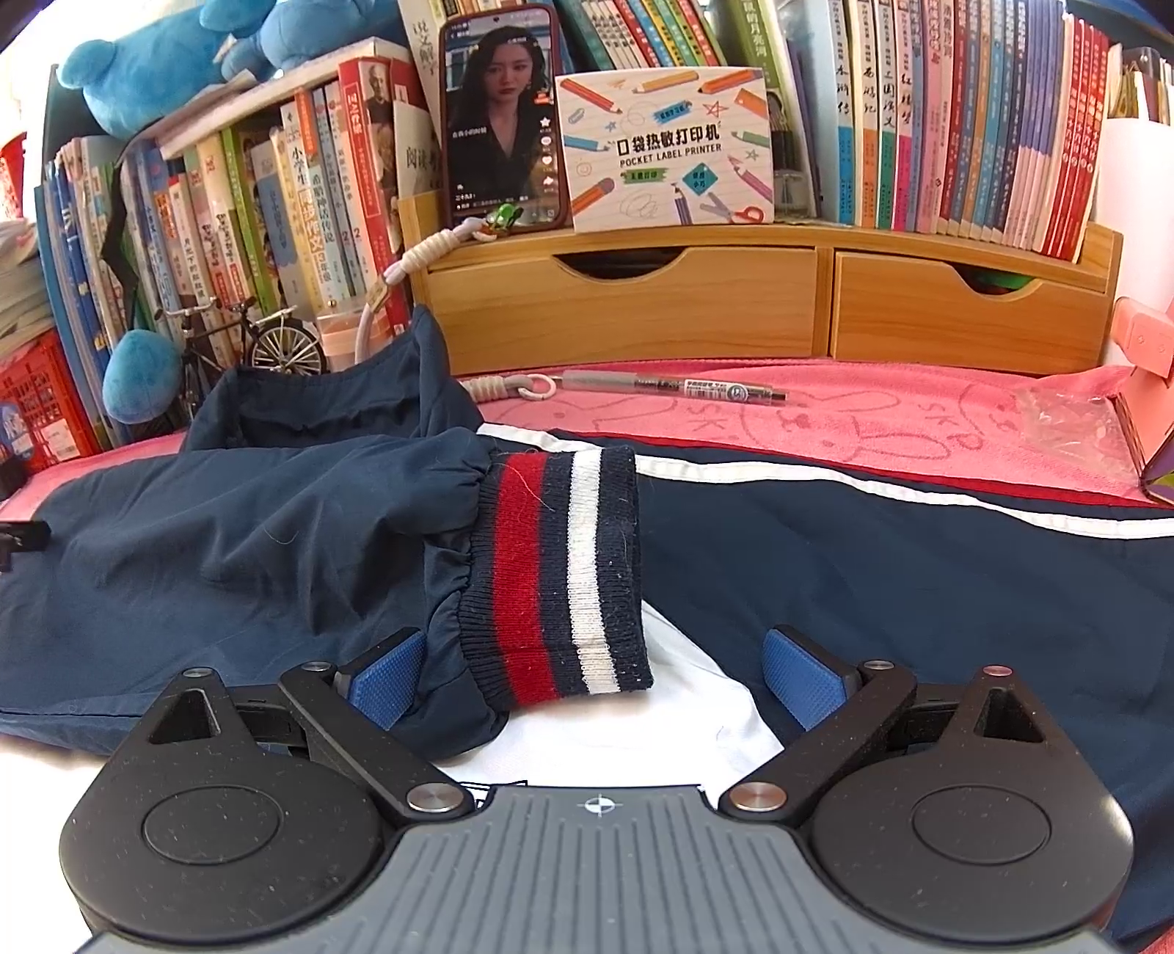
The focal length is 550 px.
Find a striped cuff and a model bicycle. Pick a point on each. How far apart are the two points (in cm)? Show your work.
Striped cuff: at (552, 597), depth ≈ 13.8 cm
Model bicycle: at (279, 343), depth ≈ 34.4 cm
Difference in the image plane ≈ 26.5 cm
Depth difference = 34.4 - 13.8 = 20.6 cm
Straight-line distance = √(difference in the image plane² + depth difference²) = √(26.5² + 20.6²) = 33.6 cm
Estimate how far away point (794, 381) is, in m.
0.29
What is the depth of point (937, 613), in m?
0.14
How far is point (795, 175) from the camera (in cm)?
29.1
